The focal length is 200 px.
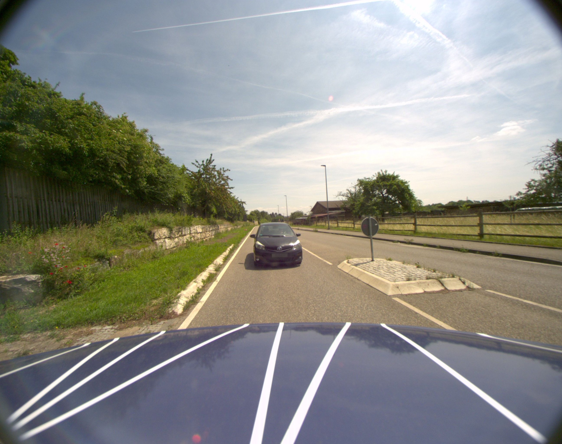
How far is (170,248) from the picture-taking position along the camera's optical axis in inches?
377

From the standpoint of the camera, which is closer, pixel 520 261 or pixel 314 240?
pixel 520 261

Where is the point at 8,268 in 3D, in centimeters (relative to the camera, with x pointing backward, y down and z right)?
(-402, 89, -558)

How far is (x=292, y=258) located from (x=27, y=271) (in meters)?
6.28

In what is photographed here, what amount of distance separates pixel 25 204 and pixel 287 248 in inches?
297

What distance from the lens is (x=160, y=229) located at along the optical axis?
9418 mm

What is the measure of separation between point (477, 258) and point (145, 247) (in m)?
12.8

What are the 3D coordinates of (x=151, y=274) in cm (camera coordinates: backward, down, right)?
(-590, 149, -392)

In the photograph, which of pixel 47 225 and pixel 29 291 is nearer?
pixel 29 291

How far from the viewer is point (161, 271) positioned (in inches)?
248

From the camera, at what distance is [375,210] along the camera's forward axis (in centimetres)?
2761

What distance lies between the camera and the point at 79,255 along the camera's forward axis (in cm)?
513

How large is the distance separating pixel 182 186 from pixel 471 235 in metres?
18.0

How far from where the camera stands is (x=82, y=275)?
167 inches

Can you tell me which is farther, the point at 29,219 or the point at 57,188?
the point at 57,188

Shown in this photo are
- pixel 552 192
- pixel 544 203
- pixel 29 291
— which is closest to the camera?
pixel 29 291

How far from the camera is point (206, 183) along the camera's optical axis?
20.0 meters

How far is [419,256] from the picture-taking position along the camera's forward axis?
838 centimetres

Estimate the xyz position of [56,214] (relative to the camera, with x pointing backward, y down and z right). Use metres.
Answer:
(-6.34, -0.31, -7.24)

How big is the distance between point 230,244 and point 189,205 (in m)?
6.41

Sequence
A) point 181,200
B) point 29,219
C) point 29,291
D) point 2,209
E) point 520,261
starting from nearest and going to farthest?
point 29,291
point 2,209
point 29,219
point 520,261
point 181,200

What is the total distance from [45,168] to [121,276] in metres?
3.76

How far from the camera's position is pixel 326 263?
7.51 metres
